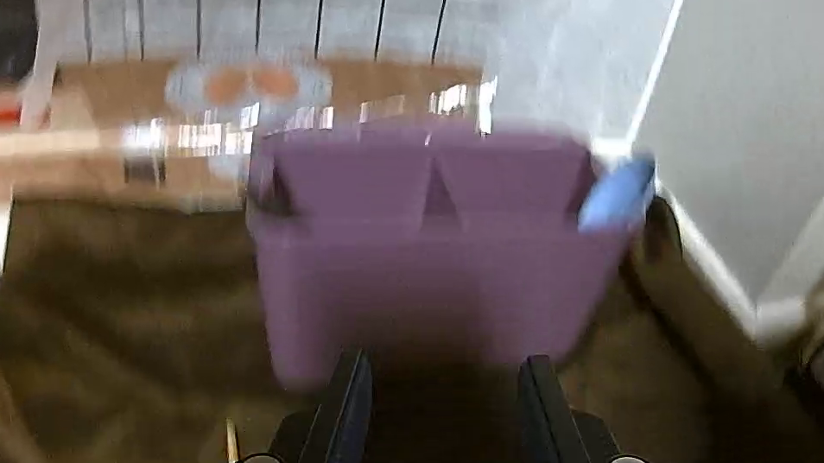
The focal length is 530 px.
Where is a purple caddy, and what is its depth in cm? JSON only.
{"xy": [431, 250], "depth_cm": 22.3}
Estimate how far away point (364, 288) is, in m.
0.229
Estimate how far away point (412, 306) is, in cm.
24.5
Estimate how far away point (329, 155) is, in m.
0.267
